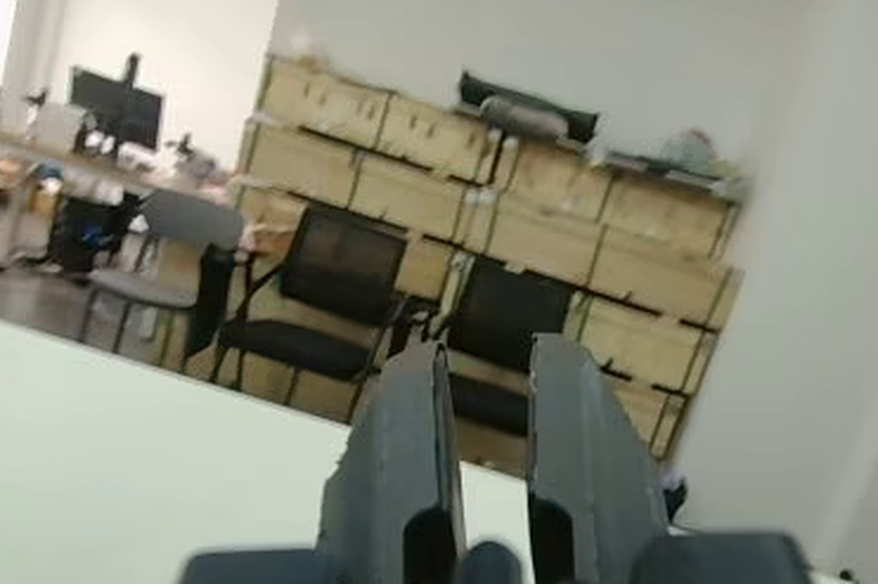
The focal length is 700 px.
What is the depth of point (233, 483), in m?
0.457
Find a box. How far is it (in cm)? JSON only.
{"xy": [304, 98], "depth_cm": 302.4}
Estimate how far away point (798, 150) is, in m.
2.479
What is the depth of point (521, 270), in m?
2.759
